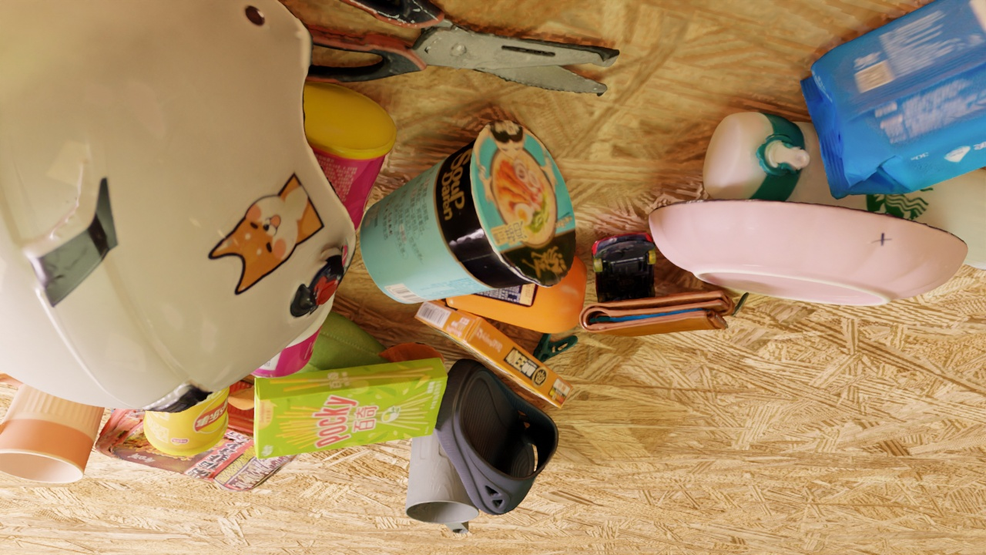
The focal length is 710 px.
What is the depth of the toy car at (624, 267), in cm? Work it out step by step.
Opposite edges: (624, 234), (624, 300)
Physical span across the view ≈ 5.2 cm
Apparent span = 300 − 234 = 66 px
Distance = focal length × physical span / apparent span = 710 × 5.2 / 66 = 55.9 cm
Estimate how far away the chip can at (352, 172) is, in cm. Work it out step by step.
Opposite edges: (348, 88), (298, 371)
Physical span across the view ≈ 19.4 cm
Apparent span = √((348 − 298)² + (371 − 88)²) = 287 px
Distance = focal length × physical span / apparent span = 710 × 19.4 / 287 = 48.0 cm
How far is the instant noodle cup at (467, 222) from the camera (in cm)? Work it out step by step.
Opposite edges: (360, 233), (576, 233)
Physical span across the view ≈ 14.6 cm
Apparent span = 576 − 360 = 216 px
Distance = focal length × physical span / apparent span = 710 × 14.6 / 216 = 48.0 cm
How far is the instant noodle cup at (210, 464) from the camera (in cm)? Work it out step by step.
Opposite edges: (111, 412), (289, 462)
Physical span across the view ≈ 19.8 cm
Apparent span = √((289 − 111)² + (462 − 412)²) = 185 px
Distance = focal length × physical span / apparent span = 710 × 19.8 / 185 = 76.0 cm
